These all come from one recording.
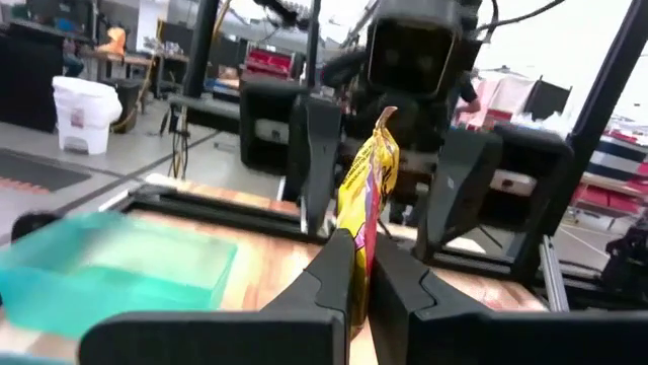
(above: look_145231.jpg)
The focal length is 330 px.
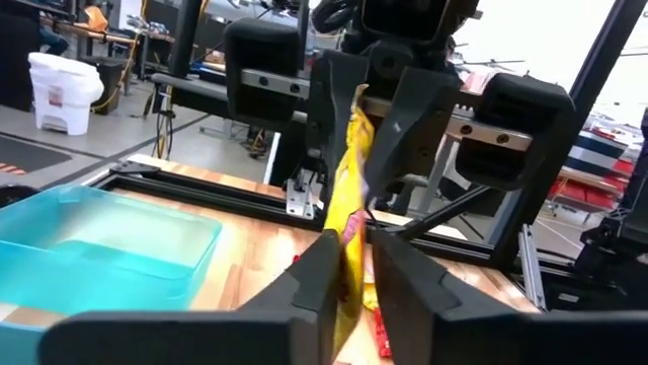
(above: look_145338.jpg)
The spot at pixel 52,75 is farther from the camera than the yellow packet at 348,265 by 8.8 feet.
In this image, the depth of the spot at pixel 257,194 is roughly 2.0 feet.
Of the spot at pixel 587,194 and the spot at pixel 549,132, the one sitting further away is the spot at pixel 587,194.
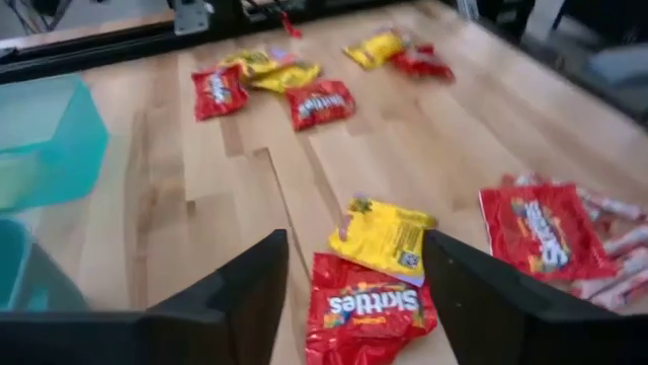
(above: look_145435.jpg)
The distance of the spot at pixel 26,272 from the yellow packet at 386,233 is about 0.7 feet.
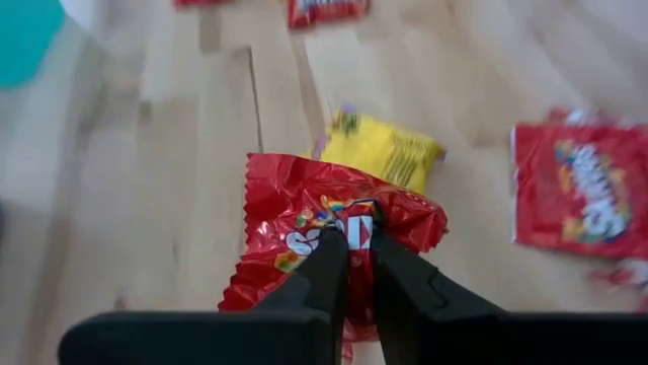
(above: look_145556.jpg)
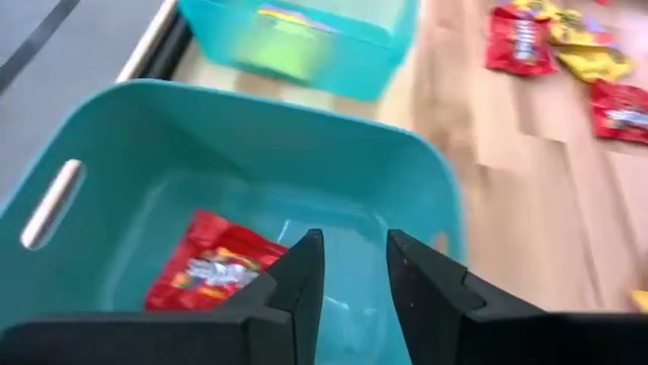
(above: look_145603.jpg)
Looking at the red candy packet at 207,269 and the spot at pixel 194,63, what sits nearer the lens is the red candy packet at 207,269.
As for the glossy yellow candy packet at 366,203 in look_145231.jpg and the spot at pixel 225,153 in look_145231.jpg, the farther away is the spot at pixel 225,153 in look_145231.jpg.
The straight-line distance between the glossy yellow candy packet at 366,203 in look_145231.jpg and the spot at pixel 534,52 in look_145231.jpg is 13.8 feet.
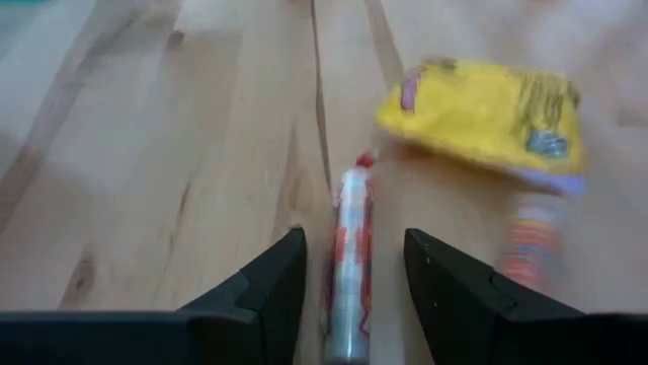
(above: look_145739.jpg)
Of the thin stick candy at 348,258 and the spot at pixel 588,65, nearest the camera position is the thin stick candy at 348,258.
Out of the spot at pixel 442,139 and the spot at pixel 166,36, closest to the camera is the spot at pixel 442,139.
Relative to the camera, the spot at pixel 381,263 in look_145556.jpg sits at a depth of 0.3 feet.
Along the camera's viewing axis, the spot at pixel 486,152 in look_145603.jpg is 0.9 feet out.
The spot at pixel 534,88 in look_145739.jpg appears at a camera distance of 0.4 feet.
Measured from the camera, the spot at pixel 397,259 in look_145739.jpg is 0.4 feet away.
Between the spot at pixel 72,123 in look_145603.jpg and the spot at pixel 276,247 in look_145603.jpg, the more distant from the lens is the spot at pixel 276,247 in look_145603.jpg.
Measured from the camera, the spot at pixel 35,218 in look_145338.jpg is 1.1 feet away.
